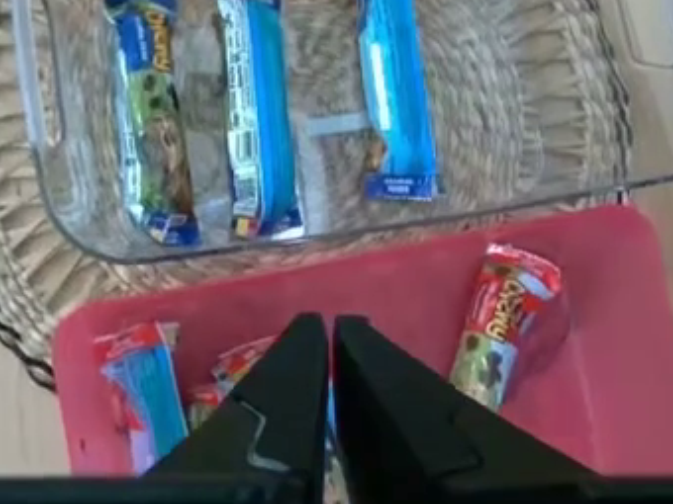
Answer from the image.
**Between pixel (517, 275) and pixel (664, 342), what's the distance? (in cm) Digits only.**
6.6

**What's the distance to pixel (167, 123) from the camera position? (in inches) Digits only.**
11.5

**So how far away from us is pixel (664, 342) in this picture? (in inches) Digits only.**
11.3

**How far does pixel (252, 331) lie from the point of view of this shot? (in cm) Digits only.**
31.3

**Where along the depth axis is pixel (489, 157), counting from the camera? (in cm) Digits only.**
35.1

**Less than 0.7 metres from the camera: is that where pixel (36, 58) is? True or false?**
True

